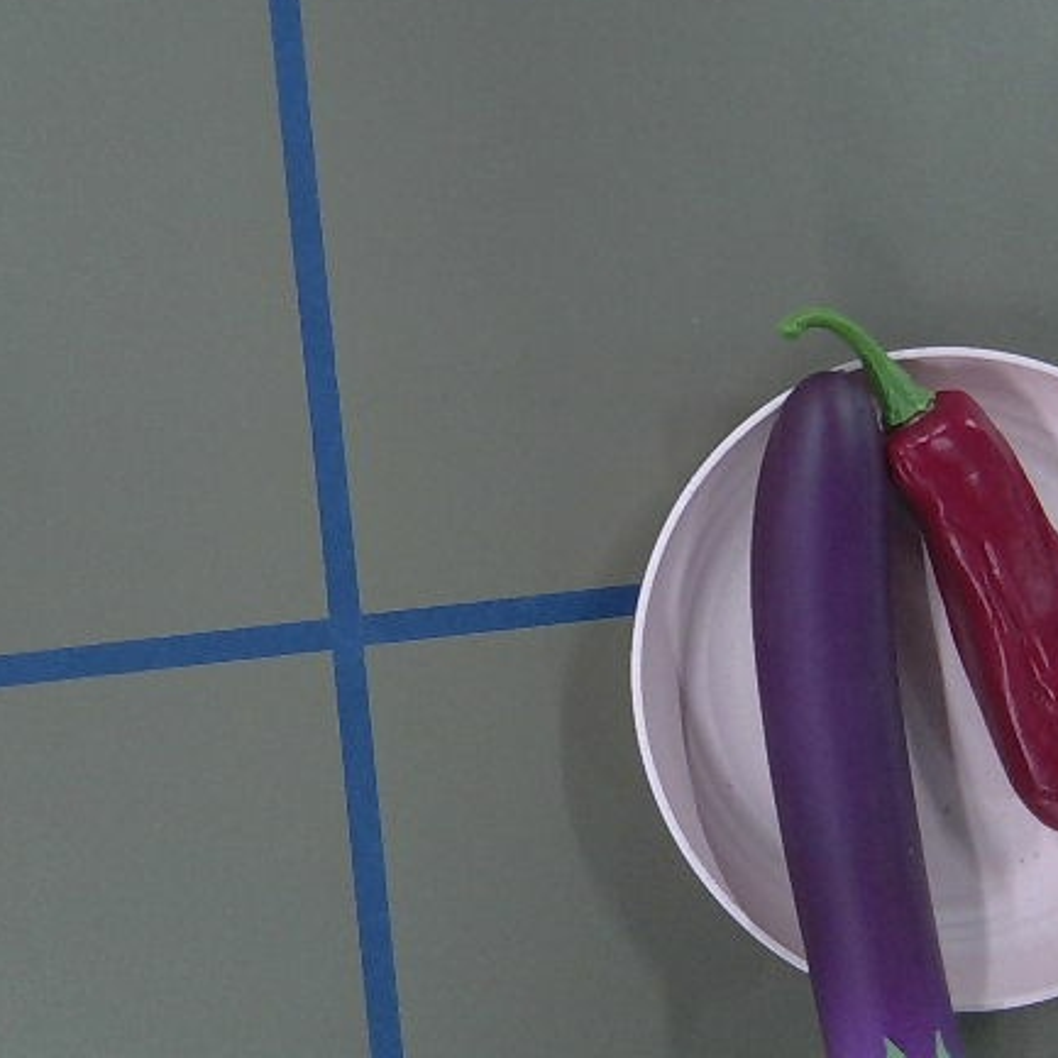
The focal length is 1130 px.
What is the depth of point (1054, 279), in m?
0.39
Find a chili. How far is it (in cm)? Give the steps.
Pixel: (1005, 604)
Endpoints: (934, 572), (1046, 516)
Span in the image = sqrt((1046 - 934)^2 + (572 - 516)^2) = 125 px
Real span ≈ 3.6 cm
Distance from the camera = focal length * real span / span in the image = 1130 * 3.6 / 125 = 32.5 cm
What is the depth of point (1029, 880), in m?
0.36
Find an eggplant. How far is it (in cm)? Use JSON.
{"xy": [844, 717], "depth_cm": 31.4}
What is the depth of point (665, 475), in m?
0.38
